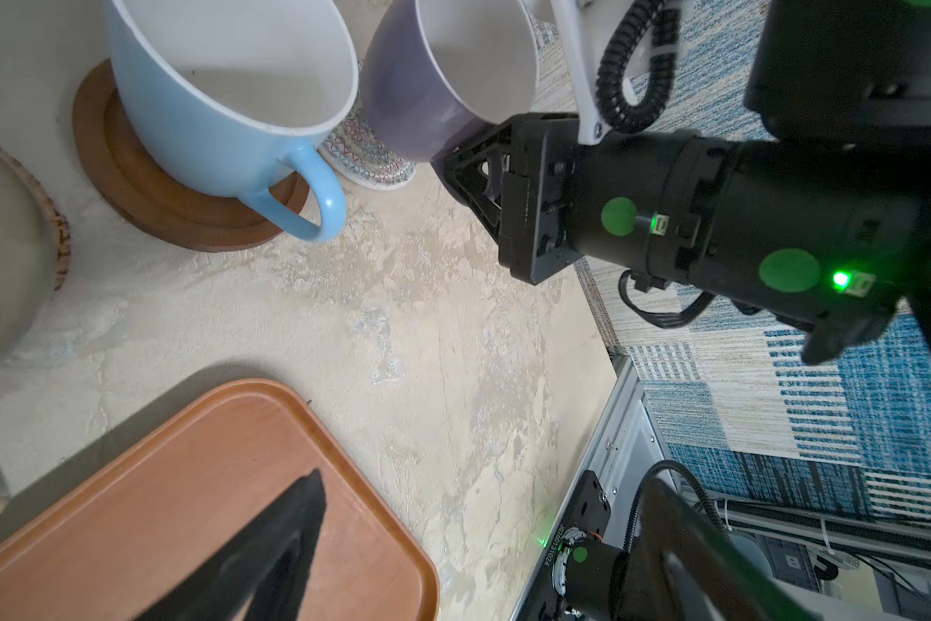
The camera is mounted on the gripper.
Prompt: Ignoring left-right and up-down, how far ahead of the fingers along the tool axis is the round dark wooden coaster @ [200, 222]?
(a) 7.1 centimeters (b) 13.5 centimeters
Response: (b) 13.5 centimeters

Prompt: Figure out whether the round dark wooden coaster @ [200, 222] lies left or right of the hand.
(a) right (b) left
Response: (b) left

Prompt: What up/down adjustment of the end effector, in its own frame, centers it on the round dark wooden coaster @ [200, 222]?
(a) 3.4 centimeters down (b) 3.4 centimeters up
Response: (b) 3.4 centimeters up

